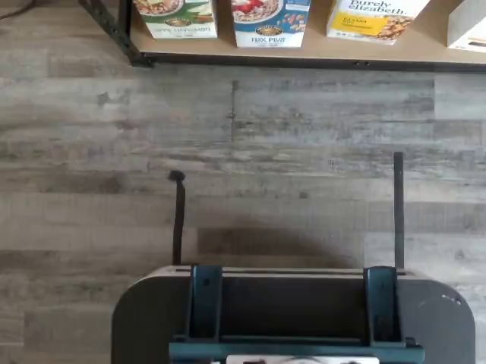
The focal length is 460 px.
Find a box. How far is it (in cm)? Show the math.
Location: (378, 22)
Opposite edges: (328, 22), (411, 22)
Size in the image = 411 − 328 = 83 px
Real size ≈ 14.2 cm
Distance = focal length × real size ÷ size in the image = 460 × 14.2 ÷ 83 = 78.7 cm
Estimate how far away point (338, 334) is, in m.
0.64
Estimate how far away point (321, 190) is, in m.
0.96
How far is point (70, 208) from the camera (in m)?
0.99
